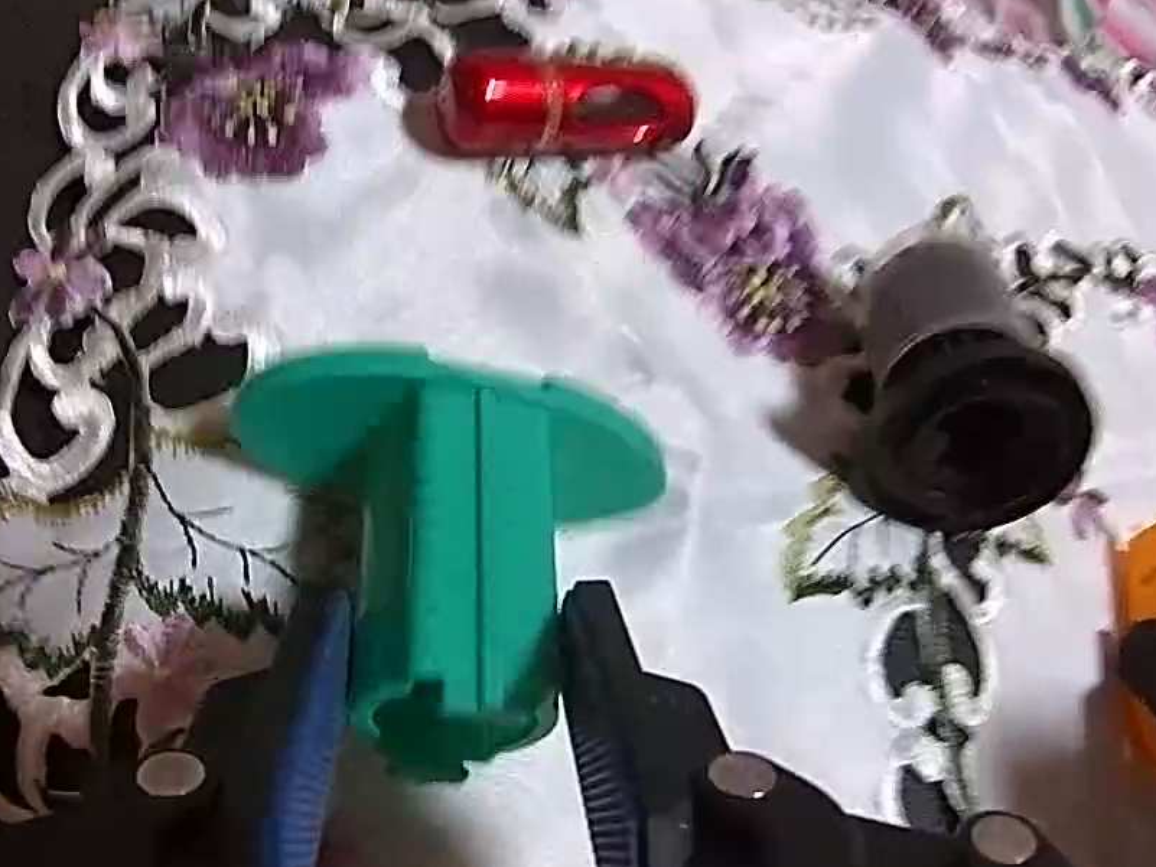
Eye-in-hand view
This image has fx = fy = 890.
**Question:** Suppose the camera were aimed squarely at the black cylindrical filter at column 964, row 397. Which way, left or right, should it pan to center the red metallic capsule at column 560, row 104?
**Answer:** left

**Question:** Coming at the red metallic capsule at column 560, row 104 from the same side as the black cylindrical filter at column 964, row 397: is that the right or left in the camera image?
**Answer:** right

